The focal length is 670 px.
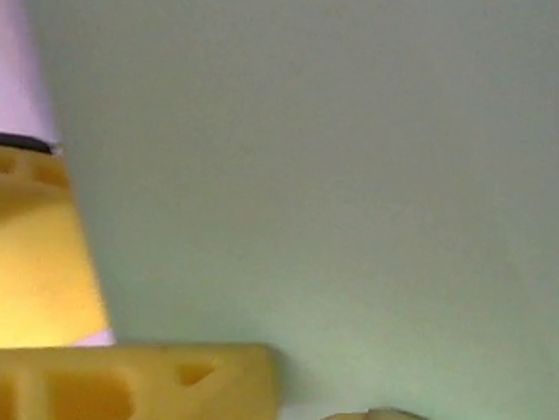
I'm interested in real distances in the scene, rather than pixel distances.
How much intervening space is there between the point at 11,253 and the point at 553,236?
11.3 cm

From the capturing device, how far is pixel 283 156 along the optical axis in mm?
87

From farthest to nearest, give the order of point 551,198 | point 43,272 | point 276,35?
point 43,272 > point 276,35 > point 551,198

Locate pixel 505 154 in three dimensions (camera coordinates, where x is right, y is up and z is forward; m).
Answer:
(0.021, 0.005, 0.061)

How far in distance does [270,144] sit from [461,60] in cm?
3.2

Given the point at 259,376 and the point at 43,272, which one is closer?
the point at 259,376

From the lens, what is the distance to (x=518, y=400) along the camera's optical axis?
0.070 meters

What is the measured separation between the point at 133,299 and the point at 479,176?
7.8 centimetres

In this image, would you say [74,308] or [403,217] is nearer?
[403,217]

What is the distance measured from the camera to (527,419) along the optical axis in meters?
0.070

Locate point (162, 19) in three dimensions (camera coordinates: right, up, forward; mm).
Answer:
(-16, 26, 94)

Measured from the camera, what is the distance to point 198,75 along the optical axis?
9.3 cm

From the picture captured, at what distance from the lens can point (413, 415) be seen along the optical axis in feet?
0.286

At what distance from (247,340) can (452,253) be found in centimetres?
4.6

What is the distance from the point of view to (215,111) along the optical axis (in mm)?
93

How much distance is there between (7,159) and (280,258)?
0.258ft

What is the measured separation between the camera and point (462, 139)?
6.5cm

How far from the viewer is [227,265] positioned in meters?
0.103

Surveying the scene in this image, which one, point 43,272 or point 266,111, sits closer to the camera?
point 266,111

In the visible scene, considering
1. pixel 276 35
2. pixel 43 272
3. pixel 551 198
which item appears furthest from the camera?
pixel 43 272

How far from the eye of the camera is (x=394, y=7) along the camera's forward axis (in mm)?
66

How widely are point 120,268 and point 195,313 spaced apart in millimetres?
19

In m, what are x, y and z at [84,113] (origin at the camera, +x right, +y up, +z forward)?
(-0.032, 0.016, 0.114)
